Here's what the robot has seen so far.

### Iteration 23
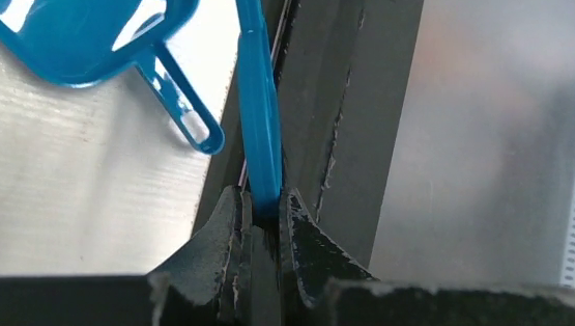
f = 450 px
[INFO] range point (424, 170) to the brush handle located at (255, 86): 12.5 inches
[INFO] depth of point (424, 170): 16.7 inches
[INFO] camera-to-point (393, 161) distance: 15.8 inches
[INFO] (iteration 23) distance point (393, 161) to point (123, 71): 9.7 inches
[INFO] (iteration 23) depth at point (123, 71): 9.7 inches

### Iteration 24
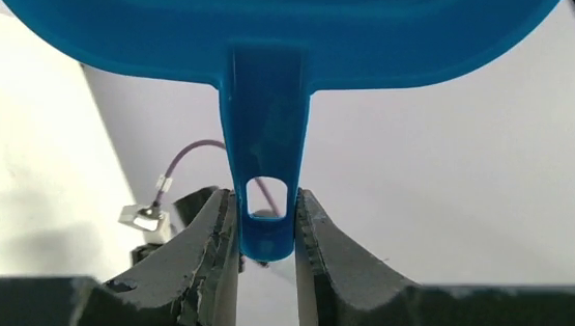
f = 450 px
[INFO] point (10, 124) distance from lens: 27.3 inches
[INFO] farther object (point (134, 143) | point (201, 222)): Point (134, 143)
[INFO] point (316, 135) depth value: 29.8 inches

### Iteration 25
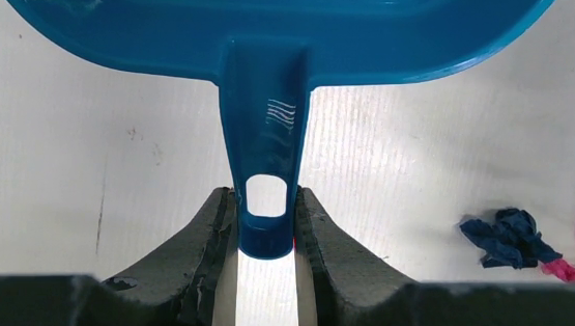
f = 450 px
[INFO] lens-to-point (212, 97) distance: 10.9 inches

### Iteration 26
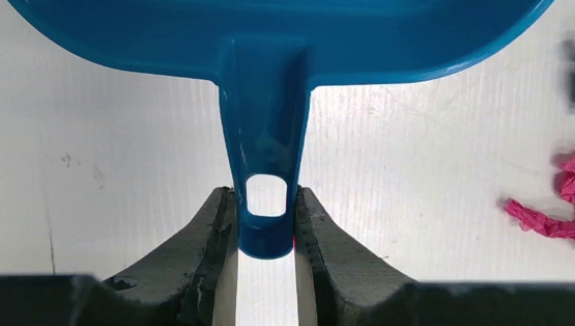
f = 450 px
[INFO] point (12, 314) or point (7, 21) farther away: Point (7, 21)
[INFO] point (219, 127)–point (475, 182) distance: 6.8 inches
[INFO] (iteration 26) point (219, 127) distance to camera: 10.4 inches
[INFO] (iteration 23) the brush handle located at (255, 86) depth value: 5.5 inches
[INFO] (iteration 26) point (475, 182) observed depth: 11.8 inches
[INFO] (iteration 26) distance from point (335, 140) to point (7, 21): 7.6 inches
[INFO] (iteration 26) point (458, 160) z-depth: 11.6 inches
